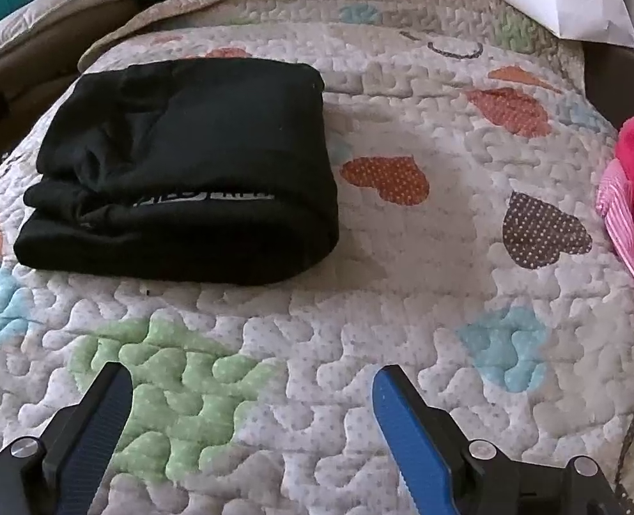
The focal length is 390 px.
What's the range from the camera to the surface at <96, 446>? Approximately 76 millimeters
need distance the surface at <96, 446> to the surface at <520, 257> Approximately 239 millimeters
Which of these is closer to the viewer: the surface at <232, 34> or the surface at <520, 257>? The surface at <520, 257>
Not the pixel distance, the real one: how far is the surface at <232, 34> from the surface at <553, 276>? Approximately 447 millimeters
